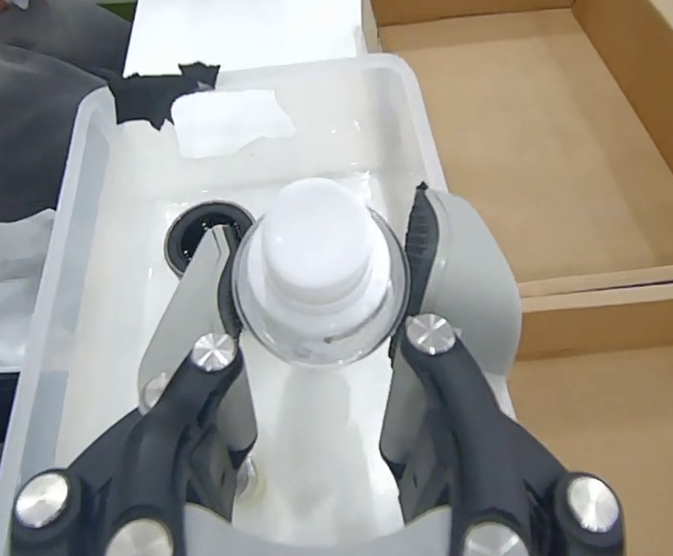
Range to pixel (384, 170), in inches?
About 13 inches from the camera.

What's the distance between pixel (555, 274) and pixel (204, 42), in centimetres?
Around 38 centimetres, point to point.

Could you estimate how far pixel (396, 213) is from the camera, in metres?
Maybe 0.32 metres.

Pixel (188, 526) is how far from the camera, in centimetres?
6 centimetres.

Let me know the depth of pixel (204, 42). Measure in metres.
0.44 metres or so.

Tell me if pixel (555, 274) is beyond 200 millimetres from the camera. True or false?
true

